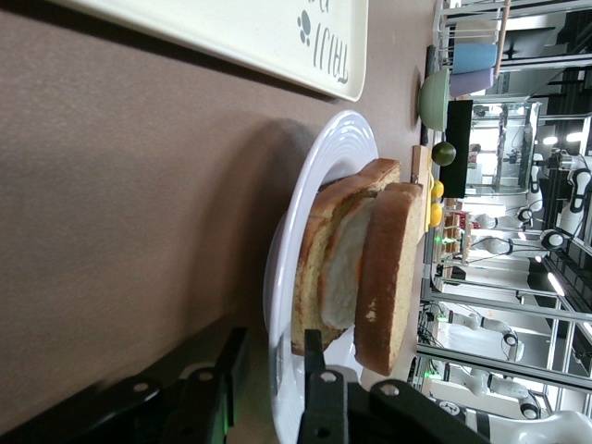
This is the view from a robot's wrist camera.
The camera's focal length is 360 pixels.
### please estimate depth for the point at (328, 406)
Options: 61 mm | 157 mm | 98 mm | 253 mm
98 mm

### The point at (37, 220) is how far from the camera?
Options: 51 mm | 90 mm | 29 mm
90 mm

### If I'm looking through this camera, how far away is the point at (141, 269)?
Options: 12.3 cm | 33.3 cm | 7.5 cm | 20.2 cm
12.3 cm

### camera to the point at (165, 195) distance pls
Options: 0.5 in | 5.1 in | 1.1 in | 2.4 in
5.1 in

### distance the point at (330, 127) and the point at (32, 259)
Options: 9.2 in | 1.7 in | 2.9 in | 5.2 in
5.2 in

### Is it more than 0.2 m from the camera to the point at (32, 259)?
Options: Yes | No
No

